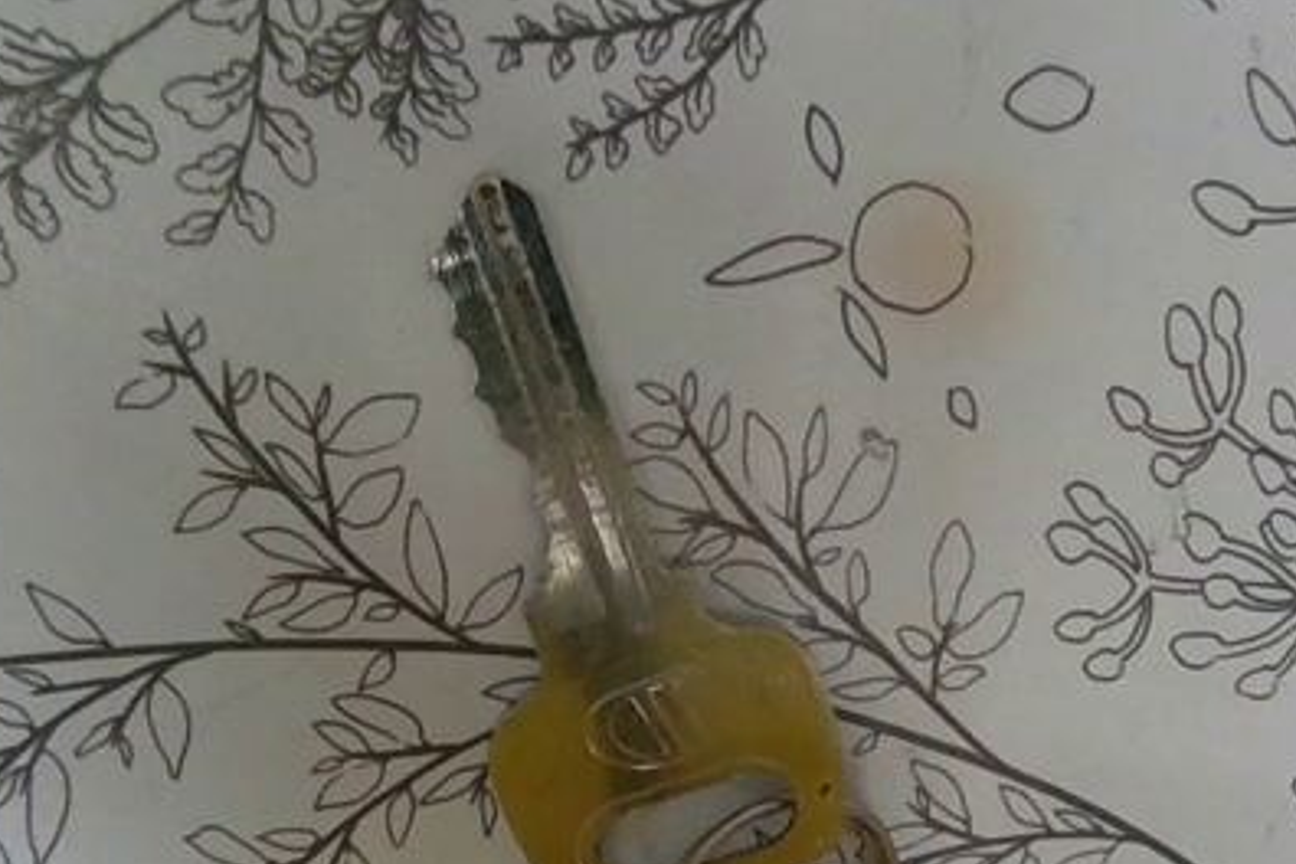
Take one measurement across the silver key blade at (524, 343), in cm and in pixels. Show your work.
Real size ≈ 3.1 cm
Opposite edges: (478, 183), (607, 629)
Apparent size = √((607 - 478)² + (629 - 183)²) = 464 px
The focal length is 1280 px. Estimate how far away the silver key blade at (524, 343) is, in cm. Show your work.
Distance from the camera = focal length · real size / apparent size = 1280 · 3.1 / 464 = 8.6 cm
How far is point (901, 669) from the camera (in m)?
0.096
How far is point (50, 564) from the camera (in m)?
0.083
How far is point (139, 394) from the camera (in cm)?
8.1
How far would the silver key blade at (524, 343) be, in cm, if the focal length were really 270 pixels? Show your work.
Distance from the camera = focal length · real size / apparent size = 270 · 3.1 / 464 = 1.8 cm
